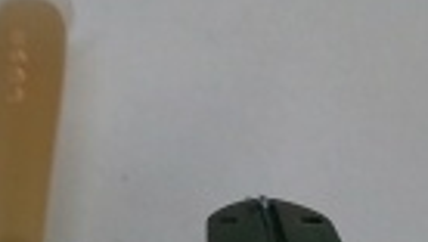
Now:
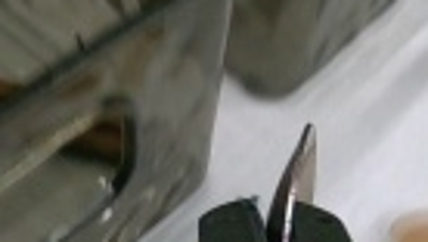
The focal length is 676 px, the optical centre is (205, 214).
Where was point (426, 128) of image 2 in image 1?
out of view
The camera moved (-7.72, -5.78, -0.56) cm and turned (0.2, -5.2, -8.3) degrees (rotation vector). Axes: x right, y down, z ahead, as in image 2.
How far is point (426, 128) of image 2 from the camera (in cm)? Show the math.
Same point in image 1: out of view, so can't triangulate
Depth by eye ≈ 20.5 cm
